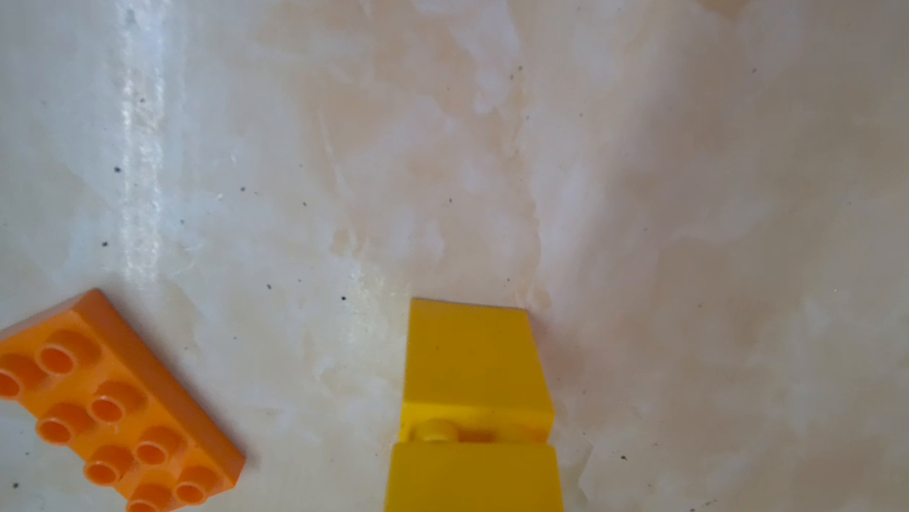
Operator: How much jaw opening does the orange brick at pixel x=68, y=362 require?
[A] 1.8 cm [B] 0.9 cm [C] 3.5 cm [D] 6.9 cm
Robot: [C] 3.5 cm
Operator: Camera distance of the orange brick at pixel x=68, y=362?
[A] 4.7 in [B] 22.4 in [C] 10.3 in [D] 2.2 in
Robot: [A] 4.7 in
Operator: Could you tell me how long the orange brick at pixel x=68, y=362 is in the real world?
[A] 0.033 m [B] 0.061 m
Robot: [B] 0.061 m
